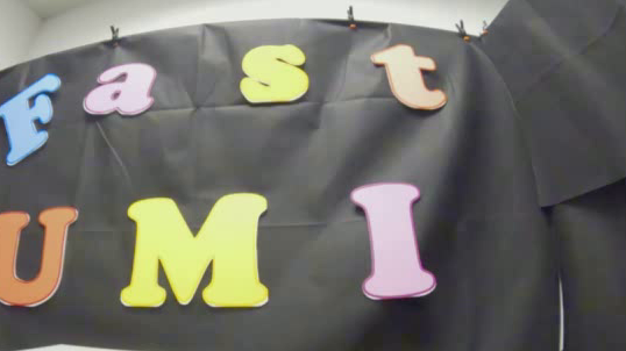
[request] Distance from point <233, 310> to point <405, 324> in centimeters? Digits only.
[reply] 37.9
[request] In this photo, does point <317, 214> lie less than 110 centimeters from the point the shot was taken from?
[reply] Yep.
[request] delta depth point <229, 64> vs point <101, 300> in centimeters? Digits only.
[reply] 31.9
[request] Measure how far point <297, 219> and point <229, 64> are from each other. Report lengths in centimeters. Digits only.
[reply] 57.8
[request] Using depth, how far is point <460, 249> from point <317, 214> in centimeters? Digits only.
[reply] 34.5
